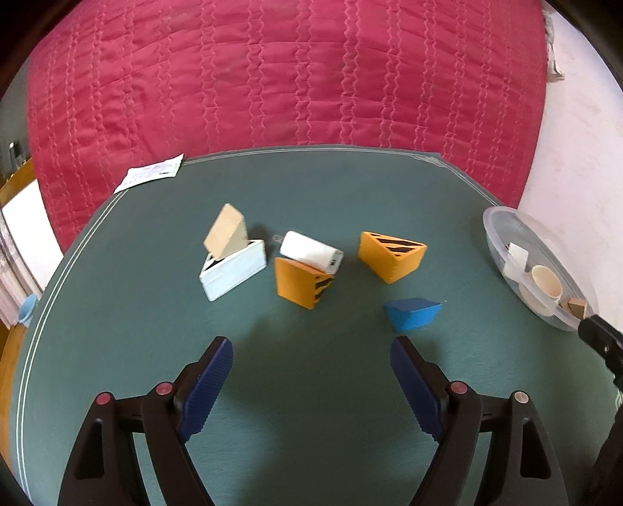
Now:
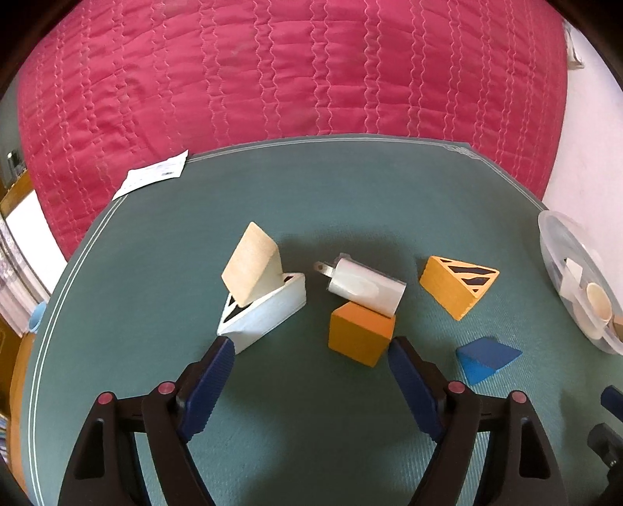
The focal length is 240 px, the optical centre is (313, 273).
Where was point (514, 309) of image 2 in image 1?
[449, 281]
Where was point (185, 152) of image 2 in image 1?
[180, 155]
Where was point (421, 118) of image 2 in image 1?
[392, 130]
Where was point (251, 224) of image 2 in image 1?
[226, 204]
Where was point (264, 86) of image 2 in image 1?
[252, 100]
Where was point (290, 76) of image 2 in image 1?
[275, 92]
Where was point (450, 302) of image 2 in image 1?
[380, 267]
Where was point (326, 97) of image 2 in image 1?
[305, 111]
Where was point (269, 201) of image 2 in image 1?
[248, 197]
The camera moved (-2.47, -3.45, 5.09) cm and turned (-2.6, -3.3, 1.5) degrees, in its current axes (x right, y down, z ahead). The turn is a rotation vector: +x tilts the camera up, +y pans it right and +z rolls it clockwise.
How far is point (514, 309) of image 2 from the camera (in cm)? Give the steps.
Same point in image 1: (449, 281)
Lens distortion: too large to triangulate
Estimated depth ≈ 14.5 cm
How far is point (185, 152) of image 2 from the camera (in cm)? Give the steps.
Same point in image 1: (180, 155)
Lens distortion: too large to triangulate
Estimated depth ≈ 37.3 cm
